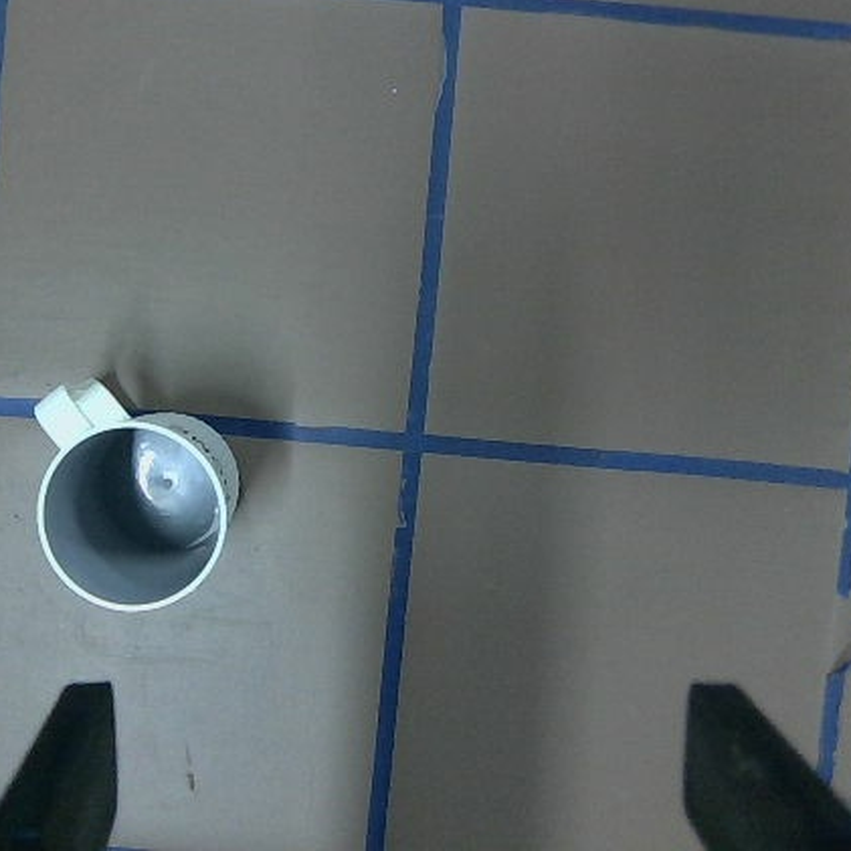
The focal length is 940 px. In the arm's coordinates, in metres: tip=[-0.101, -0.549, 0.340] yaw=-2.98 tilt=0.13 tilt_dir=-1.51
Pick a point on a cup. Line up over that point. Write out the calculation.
Cup: pixel (132, 512)
Going straight down, the gripper lands at: (341, 490)
Gap right in the image ≈ -0.111 m
Gap up in the image ≈ -0.009 m
Image right, in the arm's axes = (cos(yaw), sin(yaw)) = (cos(-2.98), sin(-2.98)) = (-0.987, -0.161)
Image up, in the arm's axes = (-sin(yaw), cos(yaw)) = (0.161, -0.987)
Move = gap right * image right + gap up * image up = -0.111 * (-0.987, -0.161) + (-0.009) * (0.161, -0.987) = (0.108, 0.027) m
New position = tip + move = (-0.101, -0.549) + (0.108, 0.027) = (0.007, -0.522) m
Distance to move = sqrt(0.108^2 + 0.027^2) = 0.111 m
Lined up to begin with (within 0.02 m)? 0.111 >= 0.02, so no
